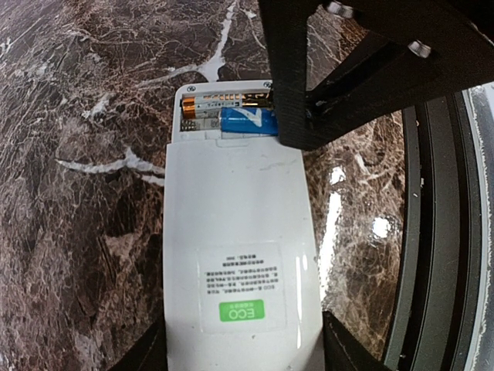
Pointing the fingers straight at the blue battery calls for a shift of 4 mm left and 69 mm up.
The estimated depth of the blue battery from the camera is 103 mm.
